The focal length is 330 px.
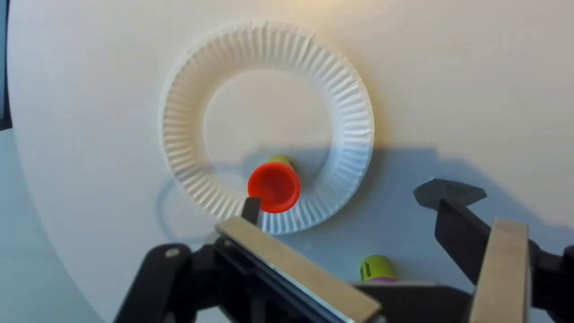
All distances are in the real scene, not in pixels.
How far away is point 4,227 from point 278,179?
0.412m

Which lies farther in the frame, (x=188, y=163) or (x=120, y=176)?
(x=120, y=176)

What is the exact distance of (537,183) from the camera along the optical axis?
33.8 cm

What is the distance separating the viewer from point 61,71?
35.5cm

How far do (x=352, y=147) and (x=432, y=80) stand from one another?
0.099 meters

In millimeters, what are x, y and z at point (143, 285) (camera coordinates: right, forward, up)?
(-40, 90, -33)

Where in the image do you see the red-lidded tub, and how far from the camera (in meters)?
(274,187), 0.317 meters

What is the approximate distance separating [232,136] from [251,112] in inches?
1.35

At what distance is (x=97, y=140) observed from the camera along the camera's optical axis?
37.9 cm

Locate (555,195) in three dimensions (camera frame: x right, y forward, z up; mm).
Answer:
(276, 340, -33)

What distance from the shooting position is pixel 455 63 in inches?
12.17

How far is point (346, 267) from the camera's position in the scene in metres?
0.399

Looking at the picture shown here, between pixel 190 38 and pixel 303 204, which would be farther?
pixel 303 204

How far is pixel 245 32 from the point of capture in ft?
1.017

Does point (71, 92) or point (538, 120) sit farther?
point (71, 92)

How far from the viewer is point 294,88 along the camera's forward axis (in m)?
0.333

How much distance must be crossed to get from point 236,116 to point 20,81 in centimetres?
24.4

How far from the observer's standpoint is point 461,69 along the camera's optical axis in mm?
310
